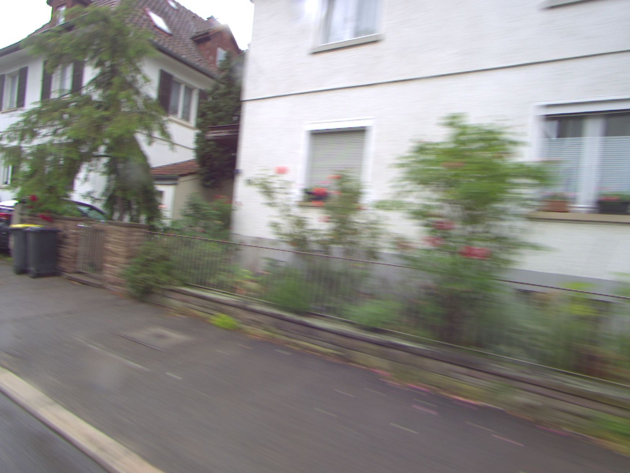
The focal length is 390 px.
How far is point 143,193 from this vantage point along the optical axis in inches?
372

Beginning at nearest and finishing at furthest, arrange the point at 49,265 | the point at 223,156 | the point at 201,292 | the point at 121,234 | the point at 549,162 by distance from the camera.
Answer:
the point at 549,162 < the point at 201,292 < the point at 121,234 < the point at 49,265 < the point at 223,156

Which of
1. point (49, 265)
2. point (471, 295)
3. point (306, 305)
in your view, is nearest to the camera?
point (471, 295)

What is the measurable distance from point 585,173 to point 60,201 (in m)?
9.39

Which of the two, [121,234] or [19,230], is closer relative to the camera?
[121,234]

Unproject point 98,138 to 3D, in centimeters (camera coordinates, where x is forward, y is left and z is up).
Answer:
(740, 403, 174)

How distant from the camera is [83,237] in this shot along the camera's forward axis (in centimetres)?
771

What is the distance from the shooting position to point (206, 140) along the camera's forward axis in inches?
414

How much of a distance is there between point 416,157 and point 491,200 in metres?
1.58

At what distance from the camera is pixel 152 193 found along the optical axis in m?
9.57

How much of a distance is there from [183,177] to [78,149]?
135 inches

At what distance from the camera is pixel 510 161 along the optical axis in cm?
337

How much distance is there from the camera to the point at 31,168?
298 inches

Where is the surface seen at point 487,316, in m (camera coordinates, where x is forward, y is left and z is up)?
(4.31, -1.94, -0.86)

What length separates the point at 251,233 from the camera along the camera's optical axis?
9160mm

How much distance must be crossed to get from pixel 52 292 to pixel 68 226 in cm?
174

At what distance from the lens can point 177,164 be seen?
15.5 metres

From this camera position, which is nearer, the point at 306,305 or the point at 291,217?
the point at 306,305

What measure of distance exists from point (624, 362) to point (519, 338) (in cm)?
110

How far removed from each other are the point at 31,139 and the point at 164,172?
5154 millimetres

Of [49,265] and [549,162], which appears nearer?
[549,162]

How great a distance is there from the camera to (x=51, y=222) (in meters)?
7.99

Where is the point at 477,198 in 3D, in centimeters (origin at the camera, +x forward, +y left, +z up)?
(337, -142, 32)
